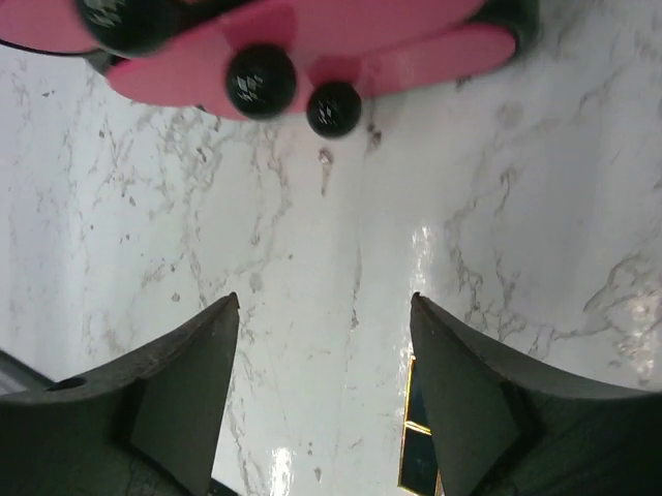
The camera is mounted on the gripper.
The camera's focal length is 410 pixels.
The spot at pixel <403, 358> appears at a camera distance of 236mm.
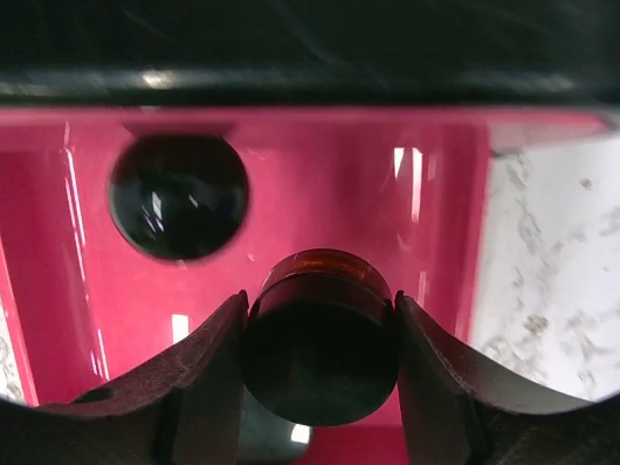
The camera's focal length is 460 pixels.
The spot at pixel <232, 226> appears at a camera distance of 104mm.
